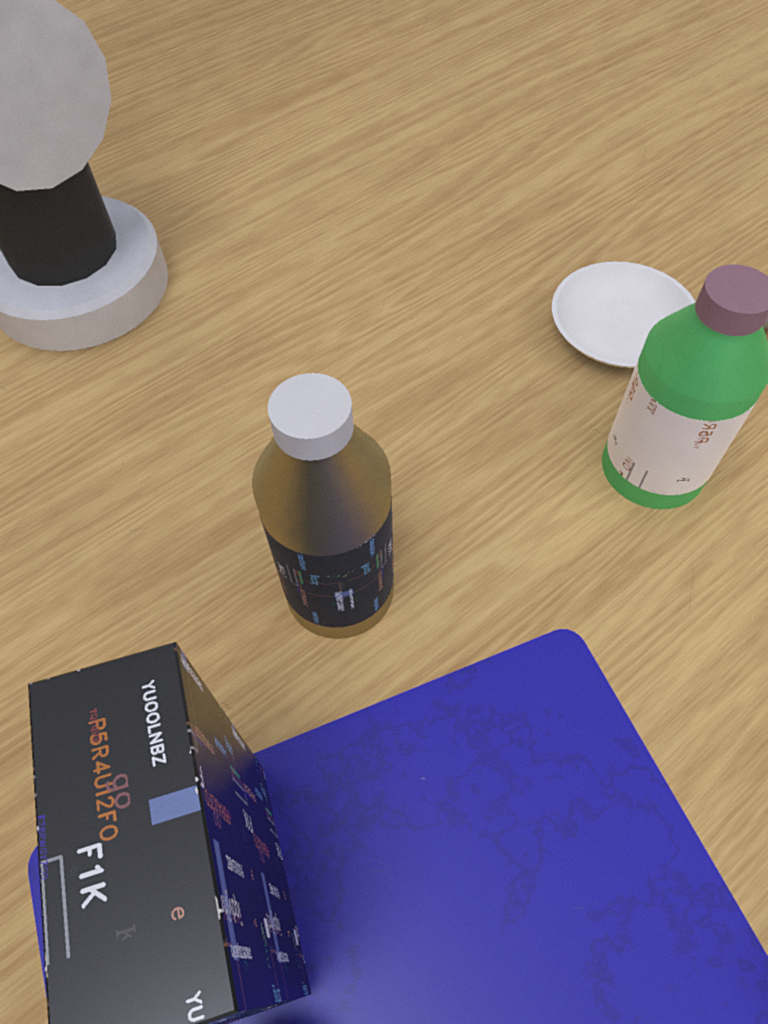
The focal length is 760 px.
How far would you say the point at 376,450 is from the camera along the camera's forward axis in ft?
1.003

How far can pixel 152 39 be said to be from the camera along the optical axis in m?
0.691

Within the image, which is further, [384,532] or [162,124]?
[162,124]

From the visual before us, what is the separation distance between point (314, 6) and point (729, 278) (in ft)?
1.906

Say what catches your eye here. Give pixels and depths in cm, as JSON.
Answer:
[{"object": "bowl", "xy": [615, 309], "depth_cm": 49.7}, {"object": "bottle", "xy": [326, 509], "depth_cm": 29.0}]

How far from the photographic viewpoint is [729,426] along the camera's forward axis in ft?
1.184

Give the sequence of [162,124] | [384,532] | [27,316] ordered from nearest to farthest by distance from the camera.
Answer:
1. [384,532]
2. [27,316]
3. [162,124]

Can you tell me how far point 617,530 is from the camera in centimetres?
41.6

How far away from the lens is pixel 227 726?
0.899ft

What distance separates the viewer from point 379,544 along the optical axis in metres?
0.325

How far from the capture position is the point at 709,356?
335mm

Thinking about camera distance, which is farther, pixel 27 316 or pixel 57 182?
pixel 27 316

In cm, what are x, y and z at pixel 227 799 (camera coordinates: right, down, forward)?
(-4.8, 8.8, 23.2)

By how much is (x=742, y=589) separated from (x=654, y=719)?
0.089 metres

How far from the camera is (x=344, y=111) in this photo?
626 millimetres

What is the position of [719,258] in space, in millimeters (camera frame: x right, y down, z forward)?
(232, -175, 525)

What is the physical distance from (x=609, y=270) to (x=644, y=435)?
0.170 m

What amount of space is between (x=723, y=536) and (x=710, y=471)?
39 mm
